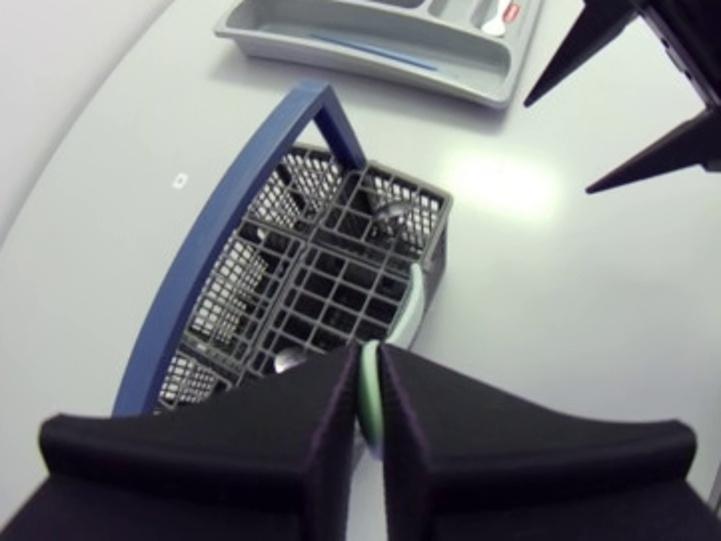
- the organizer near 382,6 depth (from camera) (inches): 17.7
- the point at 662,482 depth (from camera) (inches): 1.5
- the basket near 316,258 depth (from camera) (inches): 11.0
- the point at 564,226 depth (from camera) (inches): 15.1
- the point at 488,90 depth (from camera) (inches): 17.5
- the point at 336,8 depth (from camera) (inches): 18.6
